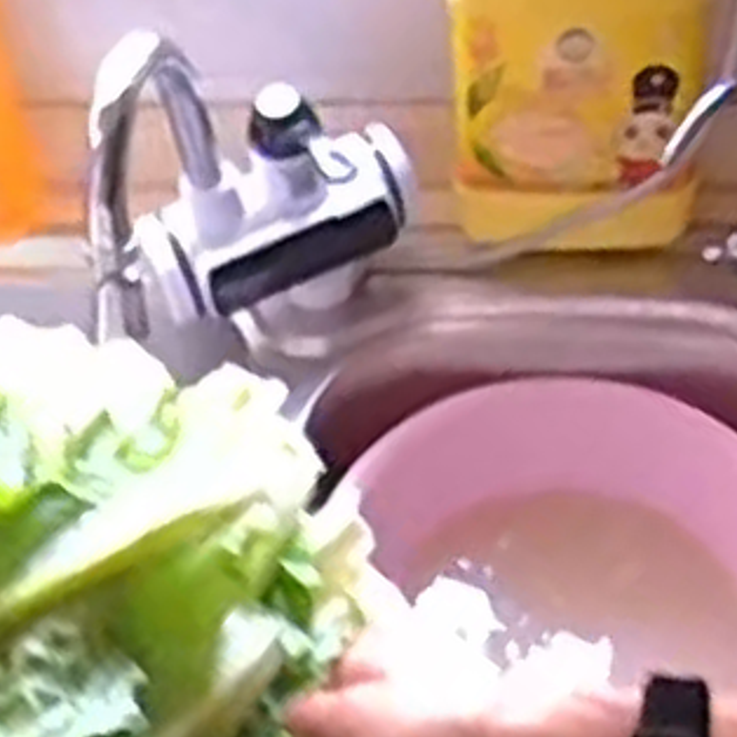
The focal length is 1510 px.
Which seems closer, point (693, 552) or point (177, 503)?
point (177, 503)

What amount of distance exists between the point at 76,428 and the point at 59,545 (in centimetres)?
6.1

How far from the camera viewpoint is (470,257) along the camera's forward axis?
0.958 meters

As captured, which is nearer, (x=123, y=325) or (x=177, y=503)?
(x=177, y=503)

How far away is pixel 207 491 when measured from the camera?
20.08 inches

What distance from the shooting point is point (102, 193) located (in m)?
0.718

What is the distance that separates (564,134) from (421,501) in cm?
26.4

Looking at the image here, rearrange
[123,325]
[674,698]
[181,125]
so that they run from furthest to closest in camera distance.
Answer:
[181,125] → [123,325] → [674,698]

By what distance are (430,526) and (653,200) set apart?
0.260 metres

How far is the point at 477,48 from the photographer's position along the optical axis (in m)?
0.870

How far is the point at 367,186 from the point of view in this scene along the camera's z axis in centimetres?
90.6

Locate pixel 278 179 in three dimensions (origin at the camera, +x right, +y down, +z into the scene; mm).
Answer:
(-52, -109, 868)

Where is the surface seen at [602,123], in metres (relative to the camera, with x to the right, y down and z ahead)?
(0.138, -0.145, 0.889)

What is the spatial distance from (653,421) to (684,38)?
0.243 metres

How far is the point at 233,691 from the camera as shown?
0.502m

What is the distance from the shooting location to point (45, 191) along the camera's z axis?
3.345ft

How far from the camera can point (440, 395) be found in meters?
0.981

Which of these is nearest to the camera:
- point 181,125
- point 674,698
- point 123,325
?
point 674,698

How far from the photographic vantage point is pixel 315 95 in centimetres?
102.2

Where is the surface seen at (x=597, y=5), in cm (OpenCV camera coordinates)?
(12.8, -20.3, 84.1)

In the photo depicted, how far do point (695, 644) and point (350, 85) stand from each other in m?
0.425

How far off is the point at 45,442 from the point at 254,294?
39.3 centimetres

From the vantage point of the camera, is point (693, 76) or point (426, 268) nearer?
point (693, 76)
